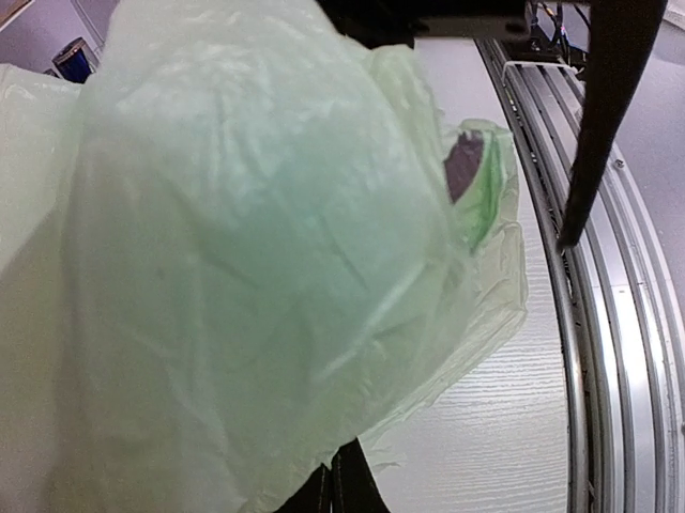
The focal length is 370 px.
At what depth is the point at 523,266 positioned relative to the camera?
10.06 inches

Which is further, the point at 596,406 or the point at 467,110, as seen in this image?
the point at 467,110

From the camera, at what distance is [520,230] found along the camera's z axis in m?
0.272

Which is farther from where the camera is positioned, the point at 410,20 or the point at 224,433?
the point at 224,433

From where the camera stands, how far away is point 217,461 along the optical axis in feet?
0.612

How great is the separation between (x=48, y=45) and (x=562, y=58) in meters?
0.849

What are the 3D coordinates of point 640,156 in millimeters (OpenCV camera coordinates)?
(319, -97, 275)

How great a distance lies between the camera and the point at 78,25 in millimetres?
521

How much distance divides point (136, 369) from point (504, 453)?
24.5 centimetres

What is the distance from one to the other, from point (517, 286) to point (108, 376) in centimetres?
28.7

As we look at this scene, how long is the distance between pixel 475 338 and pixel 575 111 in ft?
0.922

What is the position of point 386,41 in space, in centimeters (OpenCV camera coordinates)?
(2.1, -8.0, 12.3)

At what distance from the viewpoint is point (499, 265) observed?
25.1 cm

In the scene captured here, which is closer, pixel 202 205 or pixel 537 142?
pixel 202 205

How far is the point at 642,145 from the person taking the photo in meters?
0.280

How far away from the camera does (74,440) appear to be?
182 millimetres

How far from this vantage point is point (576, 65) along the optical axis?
352 millimetres
